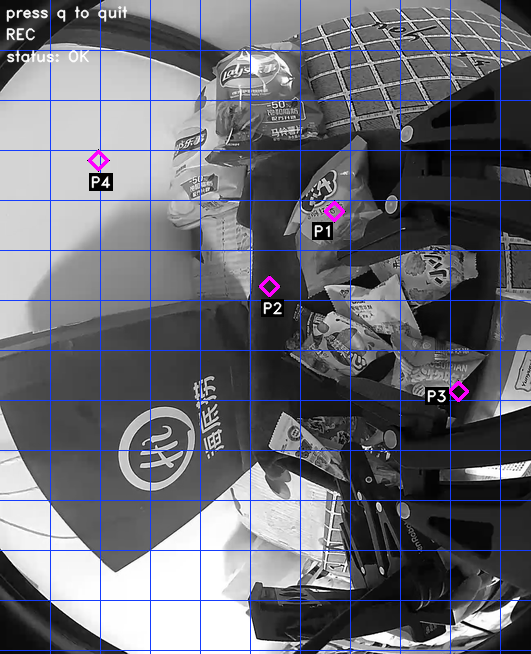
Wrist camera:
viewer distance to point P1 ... 15.2 centimeters
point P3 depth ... 15.4 centimeters
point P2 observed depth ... 23.9 centimeters
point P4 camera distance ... 20.9 centimeters
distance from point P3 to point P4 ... 45.5 centimeters
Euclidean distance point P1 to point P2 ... 10.5 centimeters
